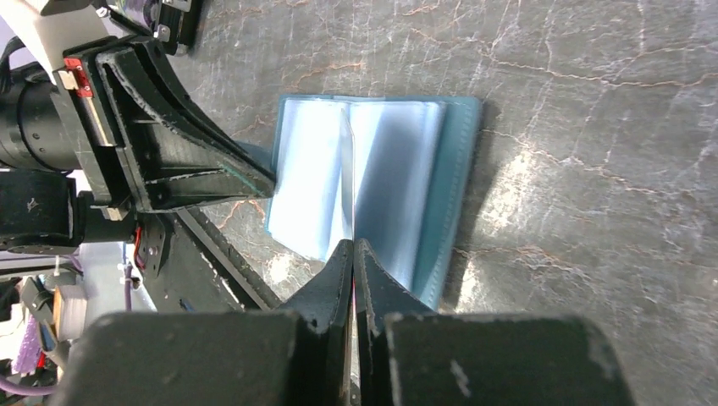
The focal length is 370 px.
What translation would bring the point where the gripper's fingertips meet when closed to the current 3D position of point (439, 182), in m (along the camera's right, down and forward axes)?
(0.040, -0.028, 0.023)

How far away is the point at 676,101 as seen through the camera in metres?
0.121

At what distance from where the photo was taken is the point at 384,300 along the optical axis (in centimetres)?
8.3

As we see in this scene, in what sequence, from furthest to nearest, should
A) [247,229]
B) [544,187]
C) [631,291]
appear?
[247,229] > [544,187] > [631,291]

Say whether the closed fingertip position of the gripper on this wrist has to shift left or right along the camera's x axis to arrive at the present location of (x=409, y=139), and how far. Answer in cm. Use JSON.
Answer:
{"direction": "right", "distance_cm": 2.6}

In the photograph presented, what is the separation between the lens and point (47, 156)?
0.217 metres

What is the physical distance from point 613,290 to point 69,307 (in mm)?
812

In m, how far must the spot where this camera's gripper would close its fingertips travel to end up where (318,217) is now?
0.081

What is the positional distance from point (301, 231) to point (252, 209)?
77 millimetres

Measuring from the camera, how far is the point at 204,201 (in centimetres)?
24.9

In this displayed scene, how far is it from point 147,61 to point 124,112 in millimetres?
36

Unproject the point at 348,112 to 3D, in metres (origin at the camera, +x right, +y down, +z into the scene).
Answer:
(-0.005, -0.052, 0.208)

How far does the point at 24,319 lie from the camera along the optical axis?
109.5 cm

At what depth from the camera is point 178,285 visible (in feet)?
1.259

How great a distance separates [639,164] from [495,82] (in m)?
0.066

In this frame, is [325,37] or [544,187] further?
[325,37]

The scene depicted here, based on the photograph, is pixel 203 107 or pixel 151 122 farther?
pixel 203 107

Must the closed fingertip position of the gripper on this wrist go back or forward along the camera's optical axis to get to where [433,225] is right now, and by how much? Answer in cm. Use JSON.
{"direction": "forward", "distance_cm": 2.6}

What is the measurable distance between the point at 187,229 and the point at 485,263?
0.327 m

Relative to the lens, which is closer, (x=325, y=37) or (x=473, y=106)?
(x=473, y=106)

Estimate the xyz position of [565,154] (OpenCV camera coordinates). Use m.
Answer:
(0.082, -0.020, 0.143)

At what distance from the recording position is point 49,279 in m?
0.695

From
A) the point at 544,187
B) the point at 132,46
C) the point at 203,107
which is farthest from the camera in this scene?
the point at 203,107

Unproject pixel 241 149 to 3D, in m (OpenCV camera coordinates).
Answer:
(-0.079, -0.038, 0.250)

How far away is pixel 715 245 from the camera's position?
4.50 inches

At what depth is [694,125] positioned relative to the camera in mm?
118

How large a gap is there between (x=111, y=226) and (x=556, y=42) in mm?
470
